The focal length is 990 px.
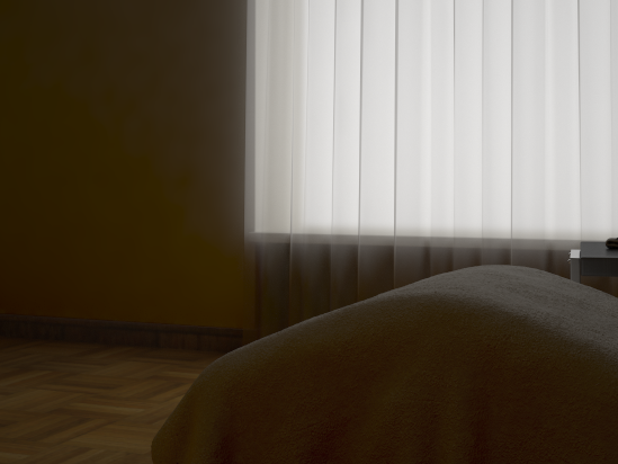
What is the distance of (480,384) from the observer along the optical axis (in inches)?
63.8

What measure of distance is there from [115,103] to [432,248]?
153 centimetres

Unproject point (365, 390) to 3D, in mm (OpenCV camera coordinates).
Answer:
(96, 264, 1706)

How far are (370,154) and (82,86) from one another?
1.38m

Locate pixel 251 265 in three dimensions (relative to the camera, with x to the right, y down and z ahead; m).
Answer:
(-0.22, 0.12, 3.88)

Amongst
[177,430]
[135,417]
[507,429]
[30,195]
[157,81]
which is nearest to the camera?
[507,429]

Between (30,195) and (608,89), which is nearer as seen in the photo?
(608,89)

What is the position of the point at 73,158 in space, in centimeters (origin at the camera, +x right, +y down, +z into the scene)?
(-100, -32, 429)

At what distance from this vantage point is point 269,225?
12.5ft

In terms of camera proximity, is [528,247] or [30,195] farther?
[30,195]

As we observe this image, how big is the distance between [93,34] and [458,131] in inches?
66.6

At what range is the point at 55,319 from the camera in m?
4.36

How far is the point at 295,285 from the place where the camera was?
3795 mm

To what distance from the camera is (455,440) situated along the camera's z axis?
1618 millimetres

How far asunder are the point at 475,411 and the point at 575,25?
82.2 inches

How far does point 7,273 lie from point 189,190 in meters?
0.98

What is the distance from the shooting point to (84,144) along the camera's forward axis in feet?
14.0

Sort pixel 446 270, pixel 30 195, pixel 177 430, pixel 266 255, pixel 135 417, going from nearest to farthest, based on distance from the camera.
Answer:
1. pixel 177 430
2. pixel 135 417
3. pixel 446 270
4. pixel 266 255
5. pixel 30 195

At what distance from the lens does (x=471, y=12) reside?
3.47m

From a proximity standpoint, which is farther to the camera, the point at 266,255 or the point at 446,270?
the point at 266,255

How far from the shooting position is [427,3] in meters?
3.56

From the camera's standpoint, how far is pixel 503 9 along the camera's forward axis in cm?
343

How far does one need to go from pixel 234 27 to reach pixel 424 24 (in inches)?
32.3
